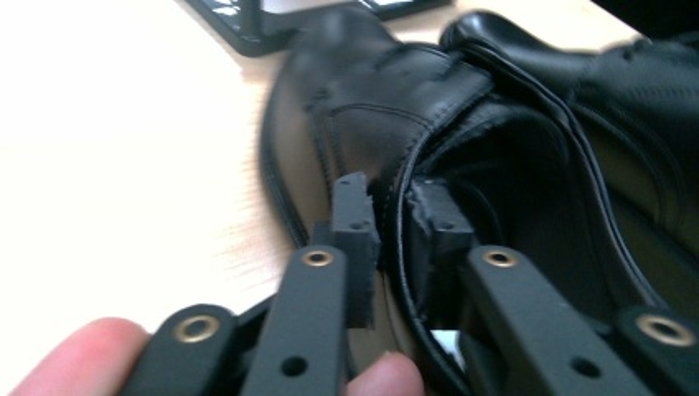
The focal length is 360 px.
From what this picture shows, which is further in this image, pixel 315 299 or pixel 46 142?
pixel 46 142

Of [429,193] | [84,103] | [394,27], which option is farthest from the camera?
[394,27]

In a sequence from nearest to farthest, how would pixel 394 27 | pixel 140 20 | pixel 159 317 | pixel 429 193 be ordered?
1. pixel 429 193
2. pixel 159 317
3. pixel 140 20
4. pixel 394 27

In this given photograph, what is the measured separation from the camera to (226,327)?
6.0 cm

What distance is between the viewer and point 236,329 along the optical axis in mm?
62

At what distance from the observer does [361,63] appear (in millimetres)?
172

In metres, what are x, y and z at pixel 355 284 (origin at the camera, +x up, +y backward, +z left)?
(-0.020, -0.081, -0.001)

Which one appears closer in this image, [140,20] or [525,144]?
[525,144]

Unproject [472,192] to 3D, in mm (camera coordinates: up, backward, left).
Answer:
(3, -165, -56)

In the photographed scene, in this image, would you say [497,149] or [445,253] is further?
[497,149]

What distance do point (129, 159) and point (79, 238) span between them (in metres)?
0.049

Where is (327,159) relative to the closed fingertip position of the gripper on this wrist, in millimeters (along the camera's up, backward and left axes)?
(18, -36, 19)

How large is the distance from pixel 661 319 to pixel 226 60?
270 mm

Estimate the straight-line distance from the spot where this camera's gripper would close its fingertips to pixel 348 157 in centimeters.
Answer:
2.9

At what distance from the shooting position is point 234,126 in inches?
8.60

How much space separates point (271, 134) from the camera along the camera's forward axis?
198 millimetres

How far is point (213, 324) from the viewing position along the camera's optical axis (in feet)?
0.203

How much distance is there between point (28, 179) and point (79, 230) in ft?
0.135

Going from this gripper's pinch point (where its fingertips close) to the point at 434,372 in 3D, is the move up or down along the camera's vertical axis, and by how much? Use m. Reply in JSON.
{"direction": "down", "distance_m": 0.035}

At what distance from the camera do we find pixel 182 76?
0.236 metres

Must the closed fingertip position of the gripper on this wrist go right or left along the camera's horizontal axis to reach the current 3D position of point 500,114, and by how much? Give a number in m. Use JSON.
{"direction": "right", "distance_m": 0.045}

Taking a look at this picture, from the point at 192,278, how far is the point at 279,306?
0.376 feet

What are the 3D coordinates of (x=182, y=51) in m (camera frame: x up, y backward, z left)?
(0.104, -0.252, 0.119)

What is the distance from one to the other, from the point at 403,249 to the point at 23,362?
0.468 ft

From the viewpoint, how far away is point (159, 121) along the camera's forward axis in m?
0.209

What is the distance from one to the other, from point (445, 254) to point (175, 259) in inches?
5.10

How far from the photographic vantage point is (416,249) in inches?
3.44
